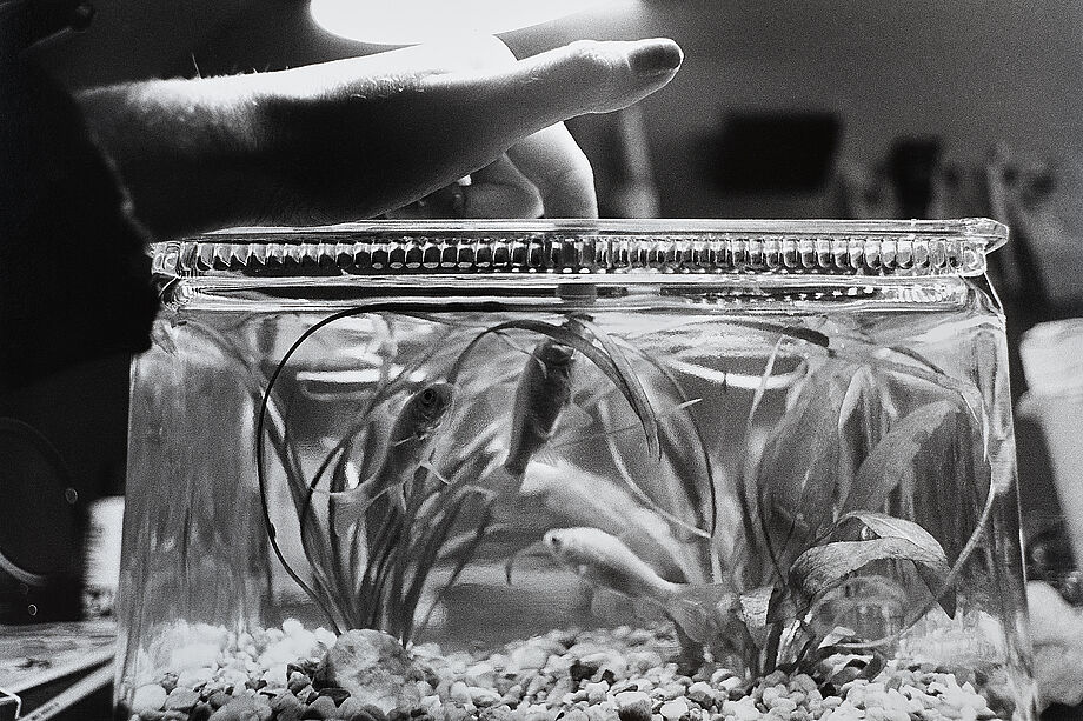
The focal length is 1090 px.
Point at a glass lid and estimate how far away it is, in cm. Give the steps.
Position in the image: (595, 248)
Opposite edges: (153, 248), (1007, 237)
Apparent size = sqrt((1007 - 153)^2 + (248 - 237)^2) = 854 px
True size: about 27.0 cm
Depth = focal length * true size / apparent size = 1090 * 27.0 / 854 = 34.5 cm
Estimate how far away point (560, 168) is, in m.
0.418
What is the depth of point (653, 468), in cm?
33.8
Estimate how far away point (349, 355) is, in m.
0.344
